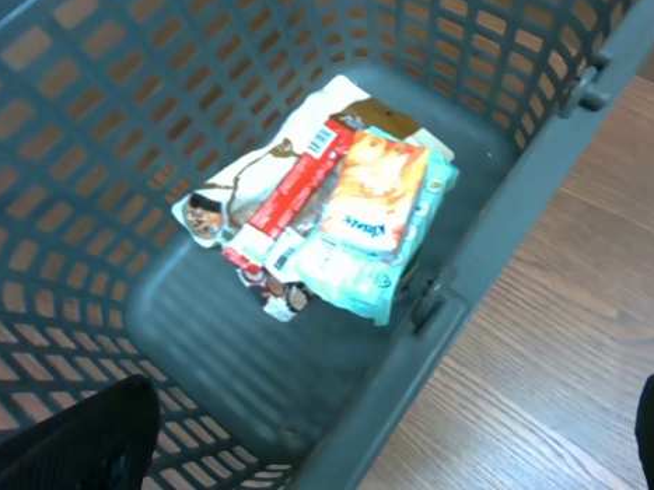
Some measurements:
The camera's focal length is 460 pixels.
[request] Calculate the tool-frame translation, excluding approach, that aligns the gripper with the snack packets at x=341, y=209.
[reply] left: 3.0 cm, down: 3.6 cm
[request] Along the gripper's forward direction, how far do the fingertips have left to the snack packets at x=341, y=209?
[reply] 19.3 cm
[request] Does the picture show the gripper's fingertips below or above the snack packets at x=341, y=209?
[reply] below
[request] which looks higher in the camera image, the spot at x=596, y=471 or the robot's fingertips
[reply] the robot's fingertips
